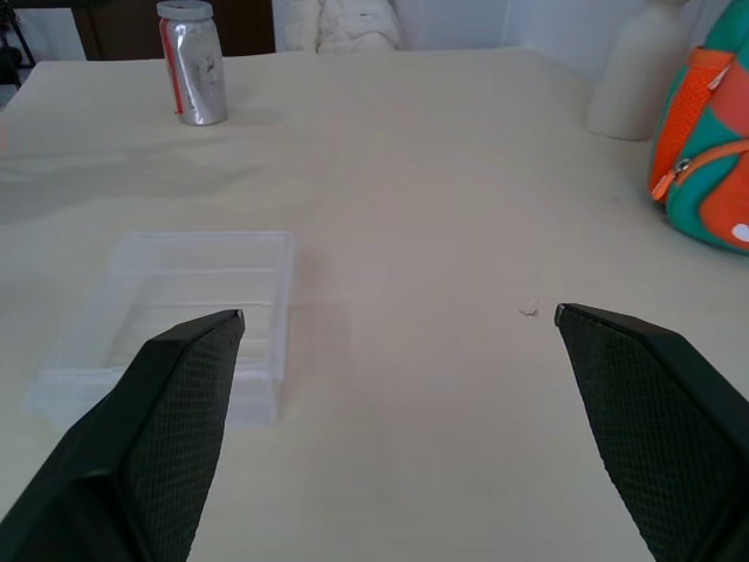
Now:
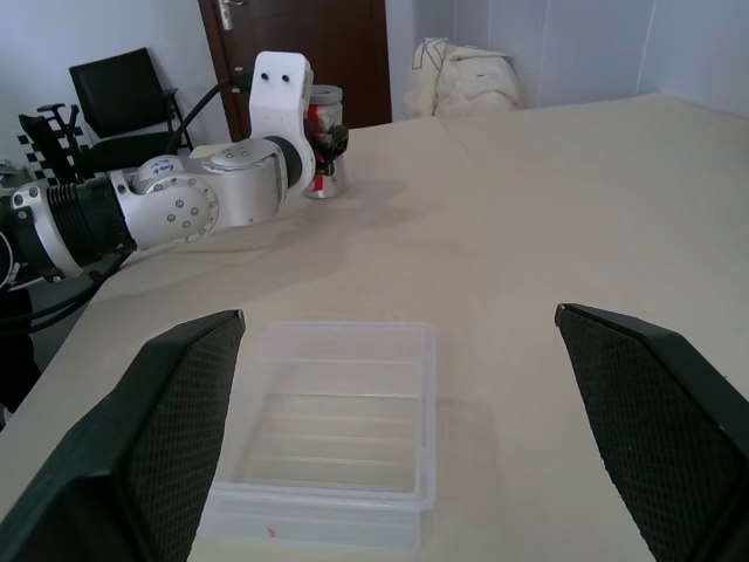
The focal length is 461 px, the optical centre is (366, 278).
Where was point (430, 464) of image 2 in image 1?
[286, 352]
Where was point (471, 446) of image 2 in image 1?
[325, 337]
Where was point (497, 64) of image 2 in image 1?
[380, 5]
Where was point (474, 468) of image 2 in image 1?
[327, 354]
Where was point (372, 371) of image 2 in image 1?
[236, 279]
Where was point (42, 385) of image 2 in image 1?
out of view
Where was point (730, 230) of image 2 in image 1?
[559, 164]
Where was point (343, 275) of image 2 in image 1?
[210, 195]
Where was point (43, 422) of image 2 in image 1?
out of view
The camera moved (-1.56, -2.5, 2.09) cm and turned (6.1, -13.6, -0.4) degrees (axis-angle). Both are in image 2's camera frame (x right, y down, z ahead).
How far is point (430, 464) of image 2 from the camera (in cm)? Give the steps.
In image 1: (286, 352)
Lens distortion: small
With the camera's turn undone = (286, 352) rotated by (-6.1, 13.6, 0.4) degrees = (395, 402)
Disparity in y = 402 − 464 = -62 px
Pixels from centre = 402 − 278 = 124 px
Depth = (focal length × move down − pixels from centre × move ahead) / disparity = (461 × (-2.5) − 124 × 2.09) / (-62) = (-1152.5 − 259.16) / (-62) = -1411.66 / (-62) = 22.8 cm
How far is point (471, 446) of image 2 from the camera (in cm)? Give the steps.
In image 1: (325, 337)
Lens distortion: small
With the camera's turn undone = (325, 337) rotated by (-6.1, 13.6, 0.4) degrees = (435, 389)
Disparity in y = 389 − 446 = -57 px
Pixels from centre = 389 − 278 = 111 px
Depth = (focal length × move down − pixels from centre × move ahead) / disparity = (461 × (-2.5) − 111 × 2.09) / (-57) = (-1152.5 − 231.99) / (-57) = -1384.49 / (-57) = 24.3 cm
